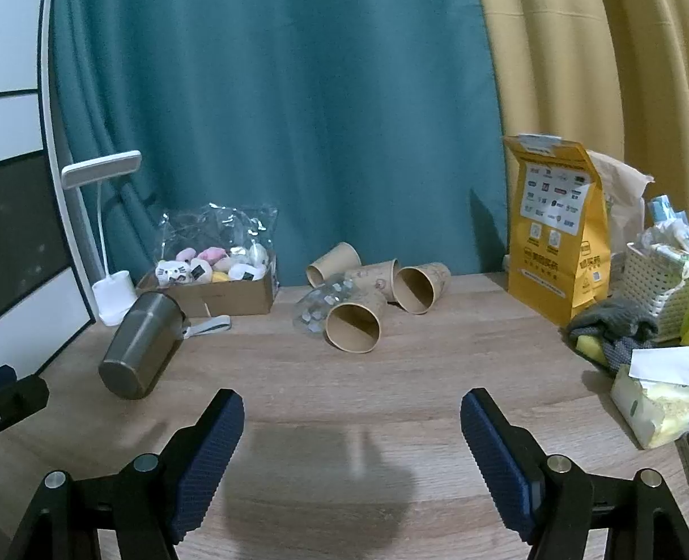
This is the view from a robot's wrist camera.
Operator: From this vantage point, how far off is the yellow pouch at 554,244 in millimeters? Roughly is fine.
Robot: 411 mm.
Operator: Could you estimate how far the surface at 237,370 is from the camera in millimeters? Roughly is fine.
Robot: 437 mm.
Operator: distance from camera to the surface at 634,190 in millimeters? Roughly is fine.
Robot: 357 mm.
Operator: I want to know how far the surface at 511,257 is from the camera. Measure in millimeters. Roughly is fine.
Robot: 517 mm.
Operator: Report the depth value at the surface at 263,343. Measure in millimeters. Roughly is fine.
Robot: 493 mm.
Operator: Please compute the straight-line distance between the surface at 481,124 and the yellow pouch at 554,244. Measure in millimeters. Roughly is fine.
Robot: 263 mm.
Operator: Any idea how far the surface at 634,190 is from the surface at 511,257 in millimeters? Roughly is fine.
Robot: 233 mm.
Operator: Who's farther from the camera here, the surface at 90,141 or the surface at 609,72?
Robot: The surface at 90,141.
